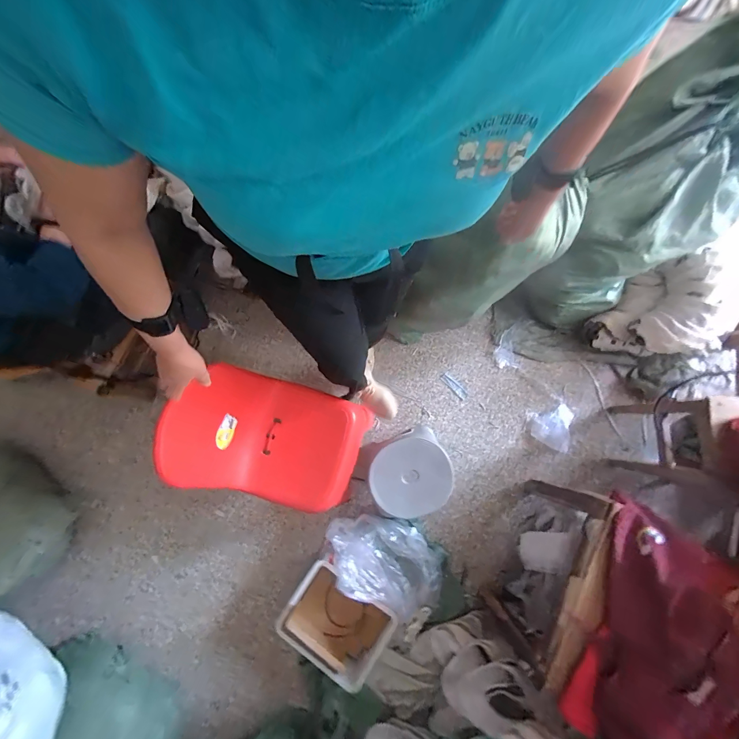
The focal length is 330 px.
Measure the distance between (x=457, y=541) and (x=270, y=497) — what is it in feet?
2.268

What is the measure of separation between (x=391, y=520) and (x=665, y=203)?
3.896 ft

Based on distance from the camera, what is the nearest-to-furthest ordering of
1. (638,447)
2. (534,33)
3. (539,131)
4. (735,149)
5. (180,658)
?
(534,33) < (539,131) < (735,149) < (180,658) < (638,447)

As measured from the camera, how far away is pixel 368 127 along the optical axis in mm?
204

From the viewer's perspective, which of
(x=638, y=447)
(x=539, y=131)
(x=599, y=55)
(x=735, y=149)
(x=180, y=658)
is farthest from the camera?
(x=638, y=447)

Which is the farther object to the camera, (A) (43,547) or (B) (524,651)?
(A) (43,547)

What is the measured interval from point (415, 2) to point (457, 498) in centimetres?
127.5

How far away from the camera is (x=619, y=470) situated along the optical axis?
1.239 m

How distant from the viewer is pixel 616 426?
123.8 cm

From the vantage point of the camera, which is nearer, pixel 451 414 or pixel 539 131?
pixel 539 131

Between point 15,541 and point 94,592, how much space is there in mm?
300

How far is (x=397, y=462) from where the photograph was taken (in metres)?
1.026

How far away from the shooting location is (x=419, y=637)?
1.093 meters

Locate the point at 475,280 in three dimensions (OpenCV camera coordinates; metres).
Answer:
(0.266, -0.224, 0.836)

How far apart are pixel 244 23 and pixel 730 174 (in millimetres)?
1168

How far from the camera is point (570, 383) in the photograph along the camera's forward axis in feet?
4.174

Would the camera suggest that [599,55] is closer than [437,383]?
Yes

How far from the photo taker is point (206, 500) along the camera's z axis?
129.7cm

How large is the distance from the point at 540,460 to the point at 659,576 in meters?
0.552

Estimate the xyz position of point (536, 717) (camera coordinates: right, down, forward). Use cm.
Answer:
(37.8, 78.6, 75.0)

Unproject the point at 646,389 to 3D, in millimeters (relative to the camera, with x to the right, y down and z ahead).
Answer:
(1034, 76, 1241)

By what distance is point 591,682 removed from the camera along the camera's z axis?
2.216 feet

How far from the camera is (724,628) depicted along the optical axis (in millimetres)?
664
